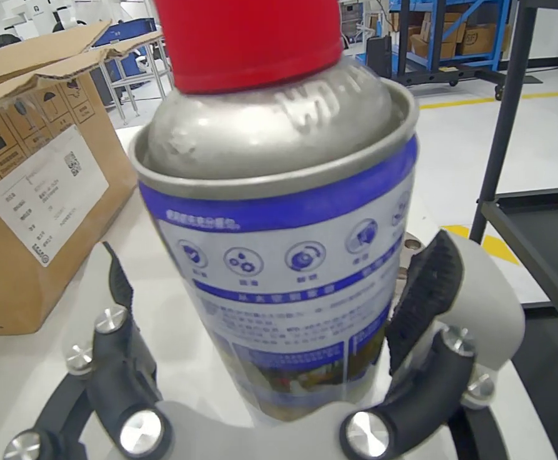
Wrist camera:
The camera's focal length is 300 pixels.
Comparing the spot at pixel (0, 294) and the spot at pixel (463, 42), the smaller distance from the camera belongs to the spot at pixel (0, 294).
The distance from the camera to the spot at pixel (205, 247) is 64 mm.
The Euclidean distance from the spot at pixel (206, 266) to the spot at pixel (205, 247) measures 6 mm.
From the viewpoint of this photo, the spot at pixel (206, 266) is 68 mm away.
